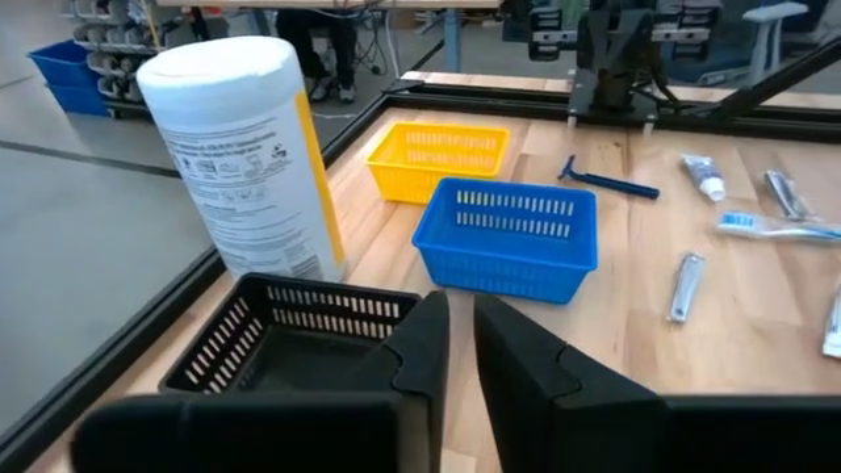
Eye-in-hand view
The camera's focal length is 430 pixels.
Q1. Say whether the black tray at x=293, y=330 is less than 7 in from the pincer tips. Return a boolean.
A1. False

